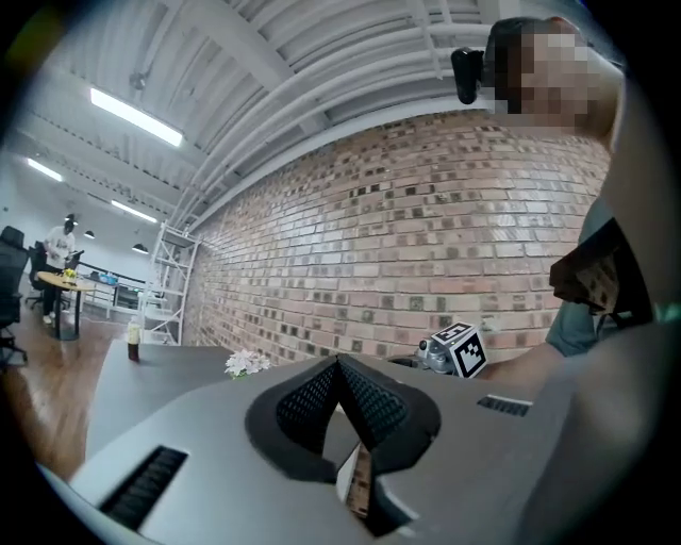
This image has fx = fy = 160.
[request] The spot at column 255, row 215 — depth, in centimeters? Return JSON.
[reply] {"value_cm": 127.5}
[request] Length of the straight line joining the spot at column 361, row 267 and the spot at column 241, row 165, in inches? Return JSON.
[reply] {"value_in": 104.0}
